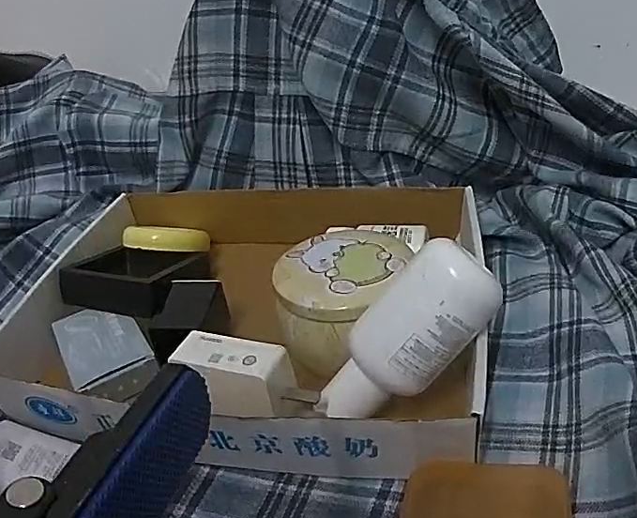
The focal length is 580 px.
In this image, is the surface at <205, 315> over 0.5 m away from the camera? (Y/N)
N

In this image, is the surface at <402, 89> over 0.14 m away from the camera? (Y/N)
Y

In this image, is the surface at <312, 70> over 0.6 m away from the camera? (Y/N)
N

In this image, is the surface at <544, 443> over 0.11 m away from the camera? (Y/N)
Y

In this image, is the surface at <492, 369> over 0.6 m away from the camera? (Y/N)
N

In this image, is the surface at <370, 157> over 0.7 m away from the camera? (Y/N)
N

